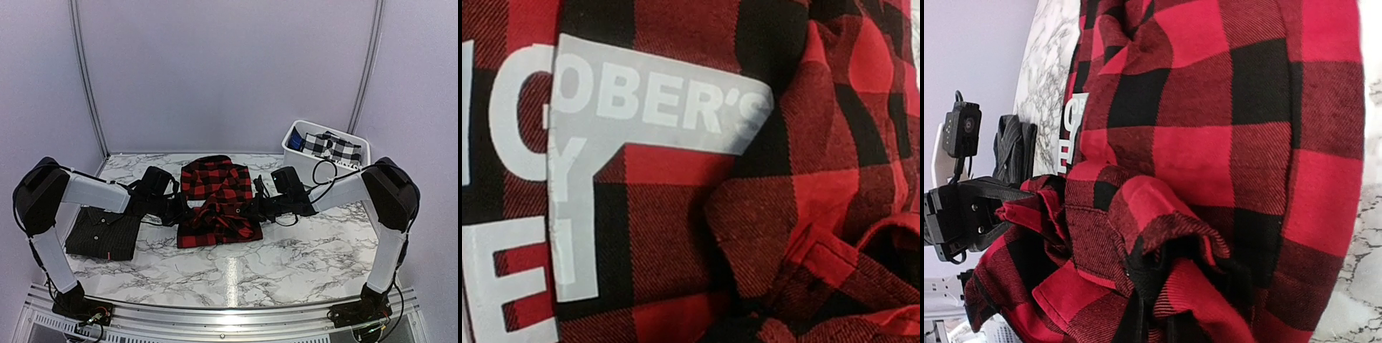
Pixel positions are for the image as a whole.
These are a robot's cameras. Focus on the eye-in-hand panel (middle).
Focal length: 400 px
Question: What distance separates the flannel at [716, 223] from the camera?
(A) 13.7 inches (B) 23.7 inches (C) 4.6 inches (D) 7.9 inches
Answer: C

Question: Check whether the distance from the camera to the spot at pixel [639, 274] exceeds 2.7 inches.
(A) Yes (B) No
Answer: A

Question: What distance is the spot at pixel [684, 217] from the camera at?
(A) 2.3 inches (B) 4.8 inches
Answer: B

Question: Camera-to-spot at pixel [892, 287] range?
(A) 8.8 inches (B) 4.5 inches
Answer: B

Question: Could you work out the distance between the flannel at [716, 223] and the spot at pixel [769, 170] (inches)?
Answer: 0.9 inches.

